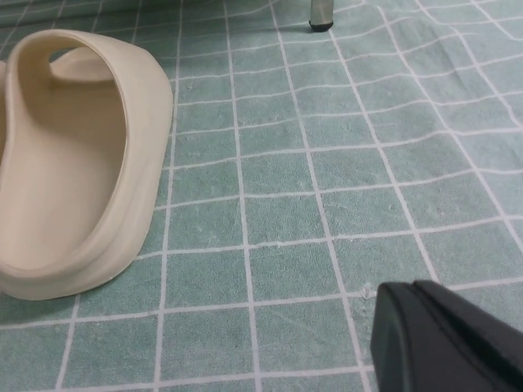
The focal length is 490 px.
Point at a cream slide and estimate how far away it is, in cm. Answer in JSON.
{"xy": [90, 101], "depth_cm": 36.2}
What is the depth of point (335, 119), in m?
0.366
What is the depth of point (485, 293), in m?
0.248
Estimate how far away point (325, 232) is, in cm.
29.1
